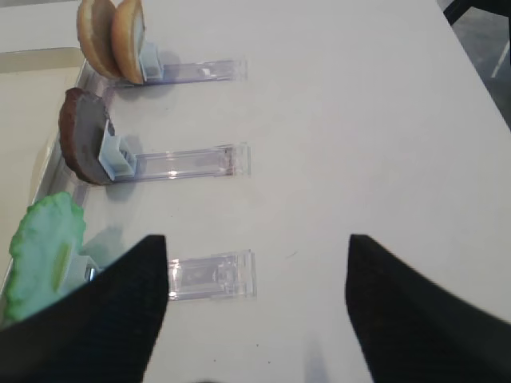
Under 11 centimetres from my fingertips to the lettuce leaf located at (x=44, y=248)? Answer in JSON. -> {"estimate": false}
